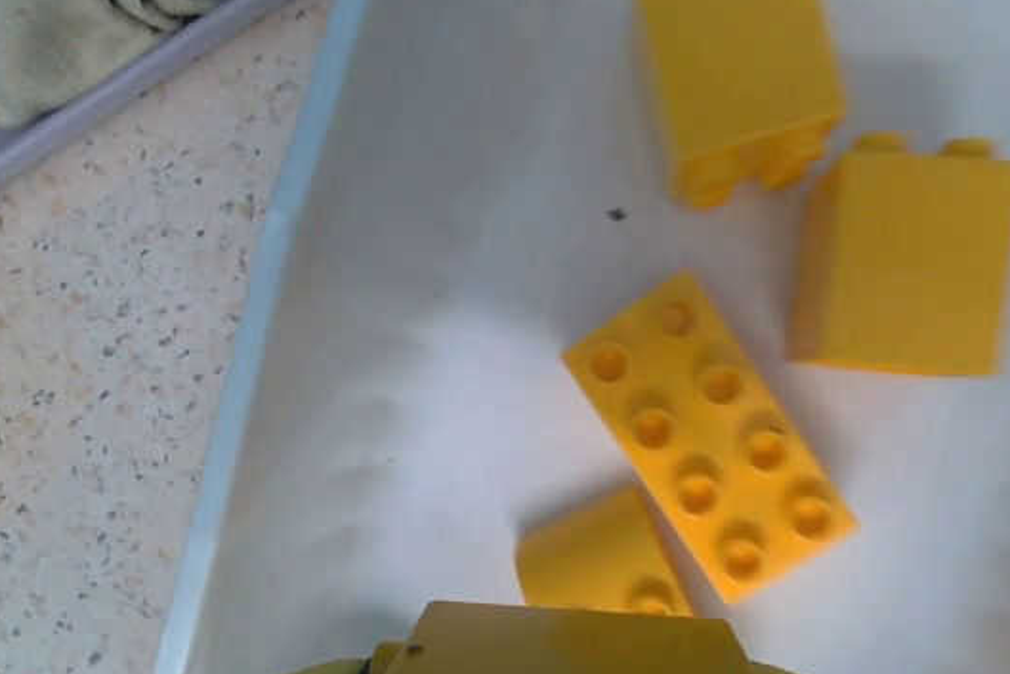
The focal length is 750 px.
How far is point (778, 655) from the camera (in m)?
0.172
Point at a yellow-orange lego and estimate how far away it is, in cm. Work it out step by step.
Location: (665, 373)
Edge pixels: (624, 312), (791, 563)
Size in pixels = √((791 − 624)² + (563 − 312)²) = 301 px
True size ≈ 6.1 cm
Depth = focal length × true size ÷ size in pixels = 750 × 6.1 ÷ 301 = 15.2 cm
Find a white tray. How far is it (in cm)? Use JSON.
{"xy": [407, 421], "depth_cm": 17.9}
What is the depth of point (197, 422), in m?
0.188
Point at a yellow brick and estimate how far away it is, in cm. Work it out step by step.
Location: (737, 48)
Edge pixels: (652, 97), (832, 55)
Size in pixels = √((832 − 652)² + (97 − 55)²) = 185 px
True size ≈ 3.3 cm
Depth = focal length × true size ÷ size in pixels = 750 × 3.3 ÷ 185 = 13.4 cm
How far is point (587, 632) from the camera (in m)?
0.082
